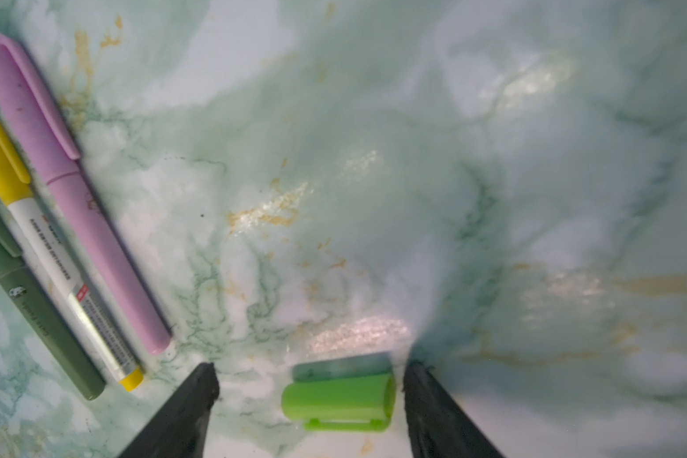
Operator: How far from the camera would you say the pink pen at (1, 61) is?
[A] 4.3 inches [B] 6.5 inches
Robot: A
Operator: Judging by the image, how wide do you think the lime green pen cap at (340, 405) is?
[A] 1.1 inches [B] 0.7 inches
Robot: B
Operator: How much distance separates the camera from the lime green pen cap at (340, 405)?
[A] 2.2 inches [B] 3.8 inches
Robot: B
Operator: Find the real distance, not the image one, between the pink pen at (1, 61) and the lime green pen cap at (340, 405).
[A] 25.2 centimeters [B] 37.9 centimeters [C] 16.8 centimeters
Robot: C
